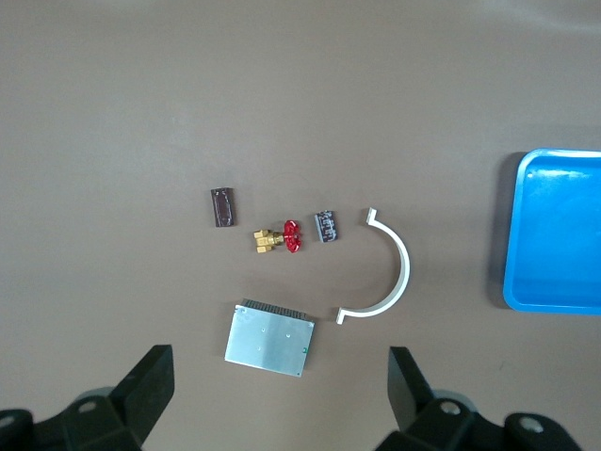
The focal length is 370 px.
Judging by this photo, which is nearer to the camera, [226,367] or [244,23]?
[244,23]

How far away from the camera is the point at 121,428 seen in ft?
0.294

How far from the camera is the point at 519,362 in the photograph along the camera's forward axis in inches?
24.72

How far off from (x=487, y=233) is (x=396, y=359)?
1.781 ft

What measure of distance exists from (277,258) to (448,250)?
288 millimetres

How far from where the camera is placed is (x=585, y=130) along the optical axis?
58.7 centimetres

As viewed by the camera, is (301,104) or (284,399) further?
(284,399)

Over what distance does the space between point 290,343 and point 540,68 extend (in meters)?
0.596

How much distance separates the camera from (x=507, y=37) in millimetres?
573

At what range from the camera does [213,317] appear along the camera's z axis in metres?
0.626

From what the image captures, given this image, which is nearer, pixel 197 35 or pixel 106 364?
pixel 197 35

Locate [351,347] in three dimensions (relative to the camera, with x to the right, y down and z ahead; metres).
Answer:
(0.089, 0.212, 0.628)

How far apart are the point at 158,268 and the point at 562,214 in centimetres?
68.3

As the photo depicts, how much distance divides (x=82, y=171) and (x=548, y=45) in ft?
2.554

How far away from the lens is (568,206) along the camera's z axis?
1.960 ft

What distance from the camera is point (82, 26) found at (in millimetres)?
576

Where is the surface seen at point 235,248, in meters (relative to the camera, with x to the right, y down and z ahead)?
(-0.108, 0.038, 0.613)

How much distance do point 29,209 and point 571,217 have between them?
2.962 feet

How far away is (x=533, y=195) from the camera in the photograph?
0.596 metres

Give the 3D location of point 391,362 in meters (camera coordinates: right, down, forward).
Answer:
(0.037, 0.055, 0.146)

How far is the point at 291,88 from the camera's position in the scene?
1.915ft
